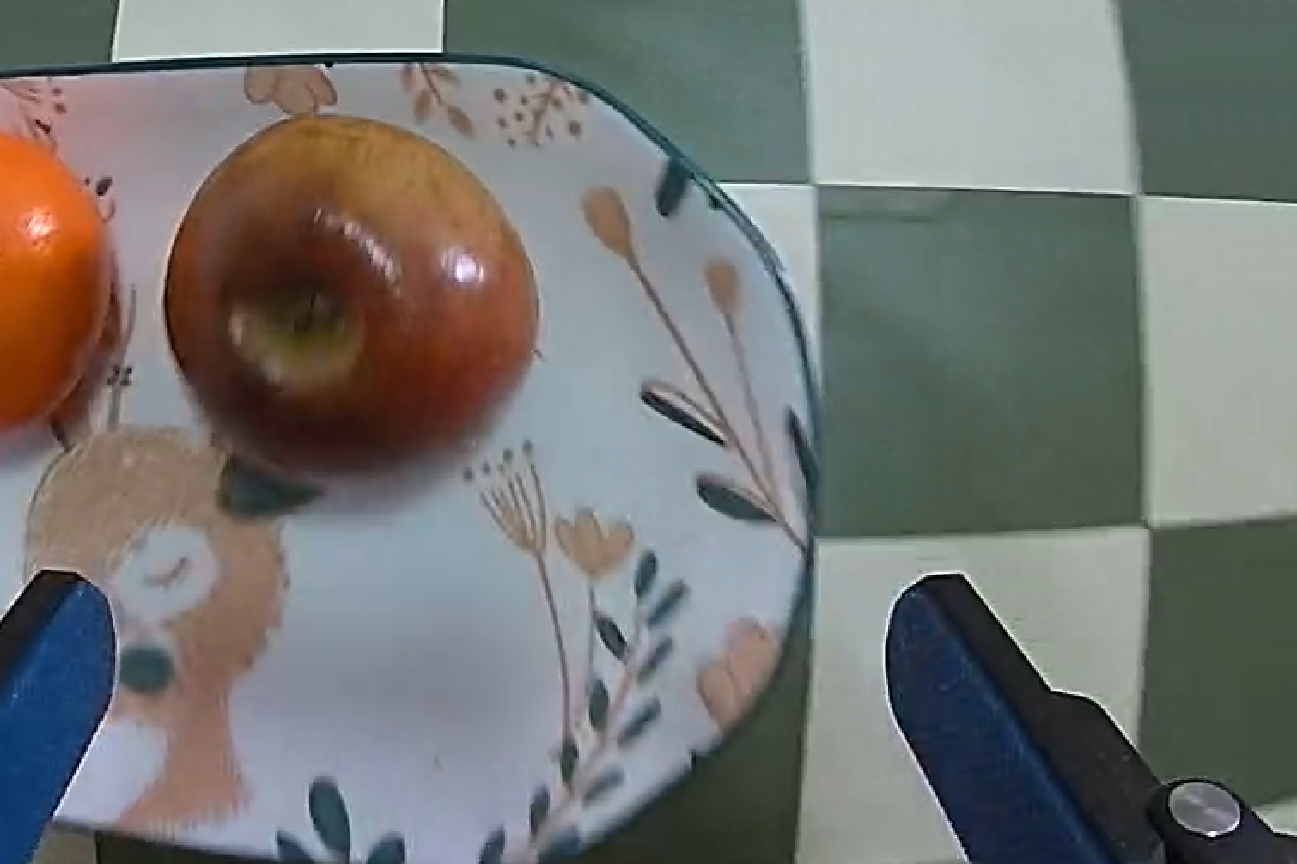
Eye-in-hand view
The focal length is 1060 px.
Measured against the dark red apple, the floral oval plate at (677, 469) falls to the right in the image.
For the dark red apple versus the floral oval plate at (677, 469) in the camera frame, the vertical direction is up.
